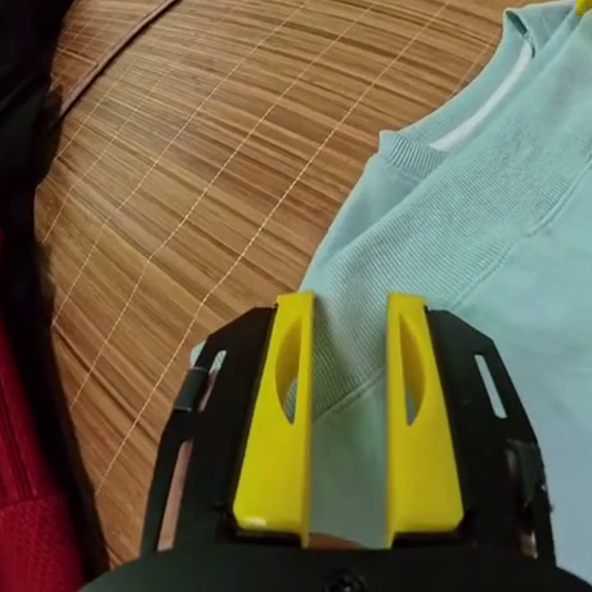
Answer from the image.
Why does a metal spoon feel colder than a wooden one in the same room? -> Metal conducts heat away from your hand faster than wood does, so it feels colder.
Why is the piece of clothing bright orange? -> It's actually light blue
Estimate, in the real 3D scene, the distance from the surface at column 62, row 242 to the bamboo mat at column 261, row 62. -> 0.23 m
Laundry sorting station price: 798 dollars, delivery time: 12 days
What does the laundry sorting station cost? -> The laundry sorting station costs 798 dollars.
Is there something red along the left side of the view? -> Yes, there is
Any idea how far the surface at column 286, row 45 is from the surface at column 523, row 106? -> 0.20 m
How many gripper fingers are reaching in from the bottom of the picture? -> Two
Is the bamboo mat at column 261, row 62 less than 0.53 m out from the lens? Reply YES or NO. -> YES
